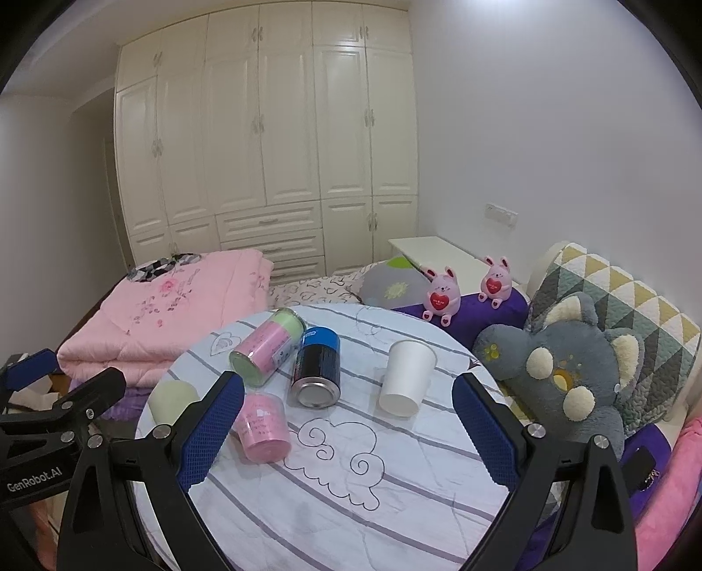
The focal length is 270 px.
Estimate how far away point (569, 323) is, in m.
0.58
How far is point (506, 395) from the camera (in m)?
0.69
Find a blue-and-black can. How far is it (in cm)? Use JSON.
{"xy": [315, 387], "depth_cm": 32.7}
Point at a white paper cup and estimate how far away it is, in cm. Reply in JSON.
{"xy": [413, 359], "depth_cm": 33.9}
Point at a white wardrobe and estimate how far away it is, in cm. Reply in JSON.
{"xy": [266, 125], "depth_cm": 154.7}
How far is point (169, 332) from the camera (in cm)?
78.5
